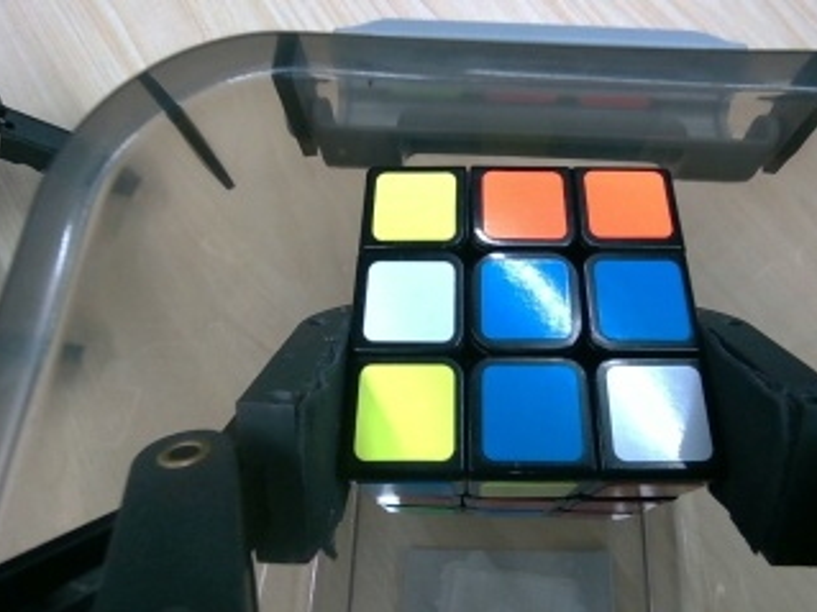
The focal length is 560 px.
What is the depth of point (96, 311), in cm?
8.9
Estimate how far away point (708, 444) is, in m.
0.083
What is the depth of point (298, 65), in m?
0.096
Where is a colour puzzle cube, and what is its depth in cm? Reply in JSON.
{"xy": [526, 413], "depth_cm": 8.5}
